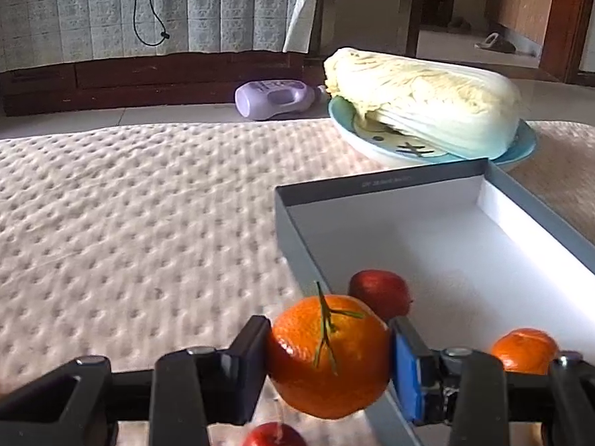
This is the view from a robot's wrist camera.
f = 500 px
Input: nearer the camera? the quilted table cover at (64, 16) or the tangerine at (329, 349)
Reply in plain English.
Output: Between the quilted table cover at (64, 16) and the tangerine at (329, 349), the one closer to the camera is the tangerine.
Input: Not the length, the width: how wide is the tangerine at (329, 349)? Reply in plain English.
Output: The tangerine at (329, 349) is roughly 3.5 cm across.
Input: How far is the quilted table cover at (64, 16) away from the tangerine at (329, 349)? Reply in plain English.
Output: In the real scene, the quilted table cover at (64, 16) and the tangerine at (329, 349) are separated by 177.7 cm, point to point.
